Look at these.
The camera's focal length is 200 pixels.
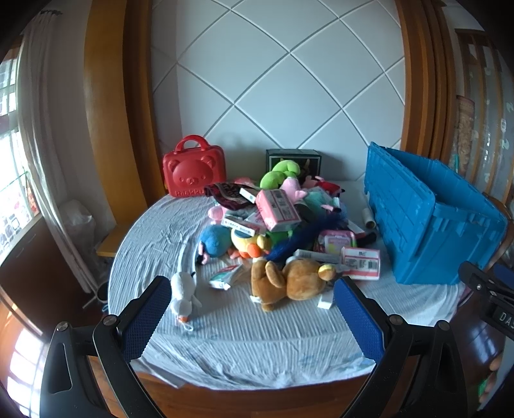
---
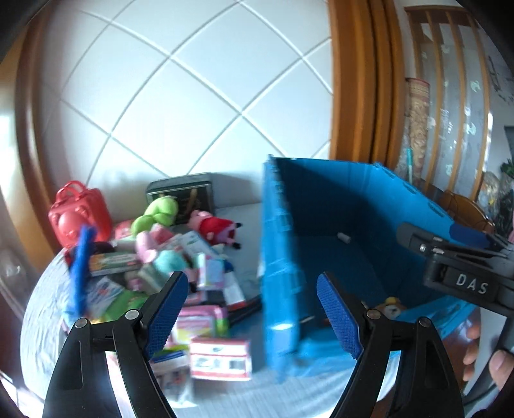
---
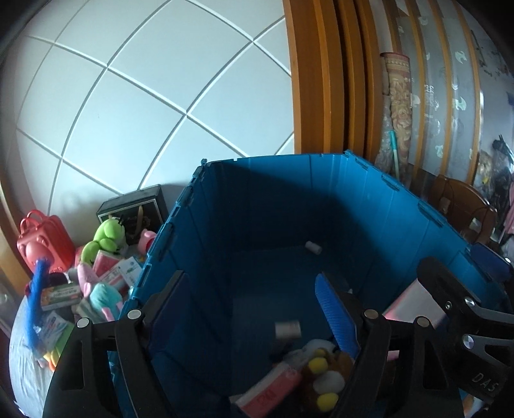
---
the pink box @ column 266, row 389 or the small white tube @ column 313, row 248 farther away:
The small white tube
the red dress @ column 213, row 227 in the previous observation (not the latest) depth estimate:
66.6 cm
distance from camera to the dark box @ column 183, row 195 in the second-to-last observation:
74.5 cm
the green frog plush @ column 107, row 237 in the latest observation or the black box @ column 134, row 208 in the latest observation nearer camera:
The green frog plush
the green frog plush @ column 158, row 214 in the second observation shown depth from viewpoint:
62.7 cm
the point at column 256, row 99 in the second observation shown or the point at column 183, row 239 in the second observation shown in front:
The point at column 183, row 239 in the second observation shown
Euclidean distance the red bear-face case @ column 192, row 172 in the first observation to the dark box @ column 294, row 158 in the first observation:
48.9 cm
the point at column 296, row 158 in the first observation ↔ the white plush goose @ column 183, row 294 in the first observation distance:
78.7 cm
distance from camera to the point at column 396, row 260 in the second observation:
44.9 cm
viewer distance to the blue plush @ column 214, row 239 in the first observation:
55.8 cm
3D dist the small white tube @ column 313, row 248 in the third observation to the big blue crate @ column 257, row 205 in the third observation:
21.6 cm
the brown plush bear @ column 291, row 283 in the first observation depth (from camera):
40.6 cm
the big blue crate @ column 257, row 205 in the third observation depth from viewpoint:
55.2 cm
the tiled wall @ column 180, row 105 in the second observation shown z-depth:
68.5 cm
